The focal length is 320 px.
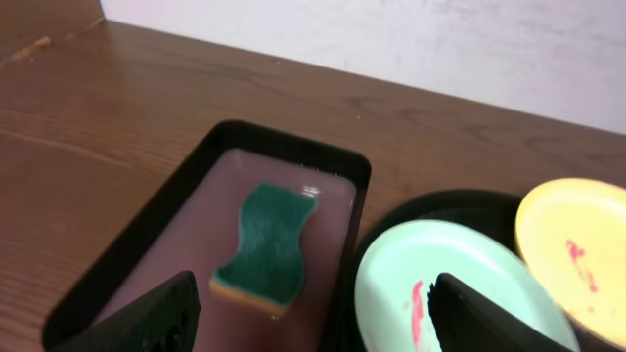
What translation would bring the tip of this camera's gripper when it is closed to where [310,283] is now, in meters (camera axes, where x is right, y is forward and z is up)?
(-0.003, 0.193, -0.063)

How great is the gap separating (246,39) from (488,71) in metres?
0.432

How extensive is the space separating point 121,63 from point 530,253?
0.635m

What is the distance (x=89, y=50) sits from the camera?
21.16 inches

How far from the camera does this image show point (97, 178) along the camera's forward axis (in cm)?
34.5

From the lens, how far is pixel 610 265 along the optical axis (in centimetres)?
32.5

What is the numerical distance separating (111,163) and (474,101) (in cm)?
57.9

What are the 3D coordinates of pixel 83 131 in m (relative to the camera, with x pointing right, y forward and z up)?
(-0.291, 0.395, 0.057)

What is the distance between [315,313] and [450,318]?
205 millimetres

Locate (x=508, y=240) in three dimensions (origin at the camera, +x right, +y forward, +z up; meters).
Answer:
(0.214, 0.350, -0.070)

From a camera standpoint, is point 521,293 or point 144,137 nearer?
point 521,293

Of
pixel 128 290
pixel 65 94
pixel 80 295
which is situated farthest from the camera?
pixel 65 94

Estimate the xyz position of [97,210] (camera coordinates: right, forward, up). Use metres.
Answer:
(-0.219, 0.316, -0.034)

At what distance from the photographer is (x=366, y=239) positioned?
319mm

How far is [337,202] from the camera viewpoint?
1.184ft

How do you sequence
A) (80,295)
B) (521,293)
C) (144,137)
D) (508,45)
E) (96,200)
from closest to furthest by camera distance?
1. (80,295)
2. (521,293)
3. (96,200)
4. (144,137)
5. (508,45)

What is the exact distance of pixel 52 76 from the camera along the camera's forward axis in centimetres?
47.1

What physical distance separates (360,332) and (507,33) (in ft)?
1.636

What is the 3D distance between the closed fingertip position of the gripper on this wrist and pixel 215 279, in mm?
181

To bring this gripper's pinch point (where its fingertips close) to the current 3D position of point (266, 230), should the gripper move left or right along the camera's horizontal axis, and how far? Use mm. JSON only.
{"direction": "left", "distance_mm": 43}

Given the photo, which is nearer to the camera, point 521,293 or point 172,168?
point 521,293

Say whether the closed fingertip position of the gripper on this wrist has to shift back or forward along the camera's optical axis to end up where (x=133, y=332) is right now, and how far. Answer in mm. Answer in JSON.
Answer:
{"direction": "back", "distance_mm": 32}

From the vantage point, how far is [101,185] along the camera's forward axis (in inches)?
13.35

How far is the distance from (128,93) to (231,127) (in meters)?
0.206

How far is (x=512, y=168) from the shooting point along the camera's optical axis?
17.77 inches

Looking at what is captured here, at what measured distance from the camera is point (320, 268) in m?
0.301

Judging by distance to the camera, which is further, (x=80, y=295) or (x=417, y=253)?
(x=417, y=253)
